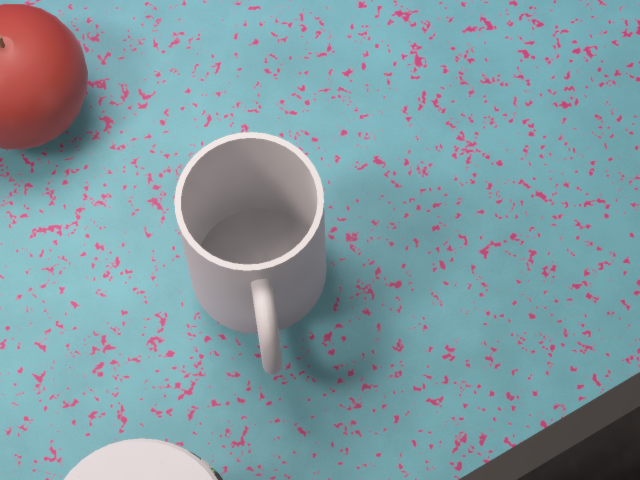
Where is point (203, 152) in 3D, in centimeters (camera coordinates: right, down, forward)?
(-5.6, -4.2, 91.2)

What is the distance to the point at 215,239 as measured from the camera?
993 mm

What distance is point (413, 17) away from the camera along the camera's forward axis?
104.3cm

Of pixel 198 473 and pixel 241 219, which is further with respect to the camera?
pixel 241 219

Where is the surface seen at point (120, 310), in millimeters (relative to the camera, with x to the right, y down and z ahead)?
(-104, 37, 984)

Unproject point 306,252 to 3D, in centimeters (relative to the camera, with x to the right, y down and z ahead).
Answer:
(-0.6, 0.6, 90.3)

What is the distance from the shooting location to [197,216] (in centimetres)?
96.0

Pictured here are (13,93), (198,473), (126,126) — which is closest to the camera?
(198,473)

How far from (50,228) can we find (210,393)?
0.126m

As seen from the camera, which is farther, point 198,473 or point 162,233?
point 162,233

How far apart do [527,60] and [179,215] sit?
239 millimetres

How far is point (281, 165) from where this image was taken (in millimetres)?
937

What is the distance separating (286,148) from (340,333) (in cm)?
11.6

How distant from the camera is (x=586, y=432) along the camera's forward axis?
0.781 metres

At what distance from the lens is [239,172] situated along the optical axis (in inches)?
37.44

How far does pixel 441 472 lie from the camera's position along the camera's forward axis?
0.950m

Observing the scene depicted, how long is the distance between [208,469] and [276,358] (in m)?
0.078

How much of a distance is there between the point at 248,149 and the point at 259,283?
7.1 centimetres

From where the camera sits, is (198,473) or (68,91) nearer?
(198,473)

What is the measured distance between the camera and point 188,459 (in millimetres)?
852

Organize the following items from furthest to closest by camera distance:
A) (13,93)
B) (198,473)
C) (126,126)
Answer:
(126,126) → (13,93) → (198,473)

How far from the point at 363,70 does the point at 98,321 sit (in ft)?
0.655

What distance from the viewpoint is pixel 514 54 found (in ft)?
3.390
